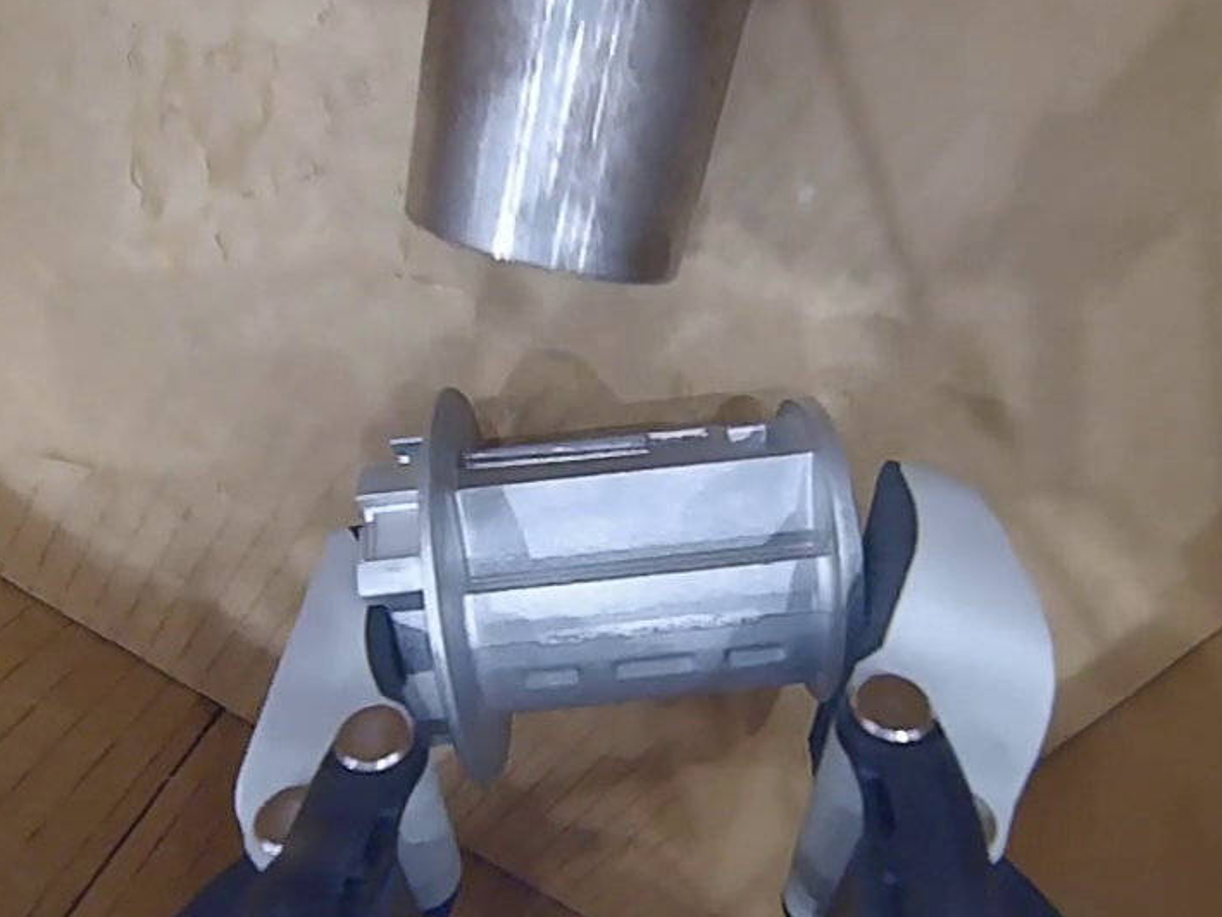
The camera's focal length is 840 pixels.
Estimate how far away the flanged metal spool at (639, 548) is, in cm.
10.4
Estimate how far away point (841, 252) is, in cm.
13.3
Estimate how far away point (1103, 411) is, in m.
0.144
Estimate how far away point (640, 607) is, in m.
0.103
